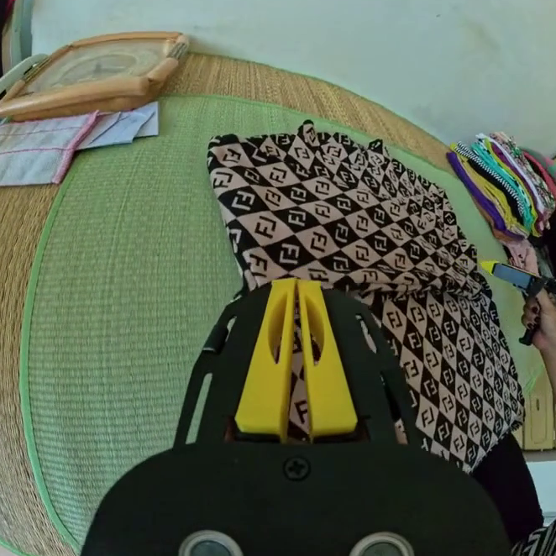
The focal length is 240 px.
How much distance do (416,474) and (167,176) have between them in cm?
39.4

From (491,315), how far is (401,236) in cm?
33.5

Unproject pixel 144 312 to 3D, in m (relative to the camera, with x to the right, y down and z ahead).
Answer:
(-0.146, 0.035, 0.234)

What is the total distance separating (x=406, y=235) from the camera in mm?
379

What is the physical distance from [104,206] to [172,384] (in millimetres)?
246

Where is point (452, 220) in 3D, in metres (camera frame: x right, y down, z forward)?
(0.441, -0.154, 0.495)

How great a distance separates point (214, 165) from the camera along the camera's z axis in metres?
0.306

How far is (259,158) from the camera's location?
13.71 inches

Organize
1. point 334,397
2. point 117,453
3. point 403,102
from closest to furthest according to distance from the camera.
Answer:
point 334,397 < point 117,453 < point 403,102

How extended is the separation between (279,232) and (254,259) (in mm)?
54

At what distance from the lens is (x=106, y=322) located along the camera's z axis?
215 millimetres

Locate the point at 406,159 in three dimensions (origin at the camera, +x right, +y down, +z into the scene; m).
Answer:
(0.385, -0.372, 0.611)

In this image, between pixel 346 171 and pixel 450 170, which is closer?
pixel 346 171

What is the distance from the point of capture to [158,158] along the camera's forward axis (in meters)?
0.324

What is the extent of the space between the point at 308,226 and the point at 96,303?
27.9cm

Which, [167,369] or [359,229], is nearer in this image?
[167,369]

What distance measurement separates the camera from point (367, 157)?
46.5cm

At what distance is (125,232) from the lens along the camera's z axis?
262 millimetres

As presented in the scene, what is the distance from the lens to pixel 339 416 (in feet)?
0.200

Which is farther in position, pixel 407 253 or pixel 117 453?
pixel 407 253

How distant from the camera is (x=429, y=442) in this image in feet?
0.800

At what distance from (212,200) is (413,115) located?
1020 millimetres

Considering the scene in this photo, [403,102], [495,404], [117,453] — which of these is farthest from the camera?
[403,102]
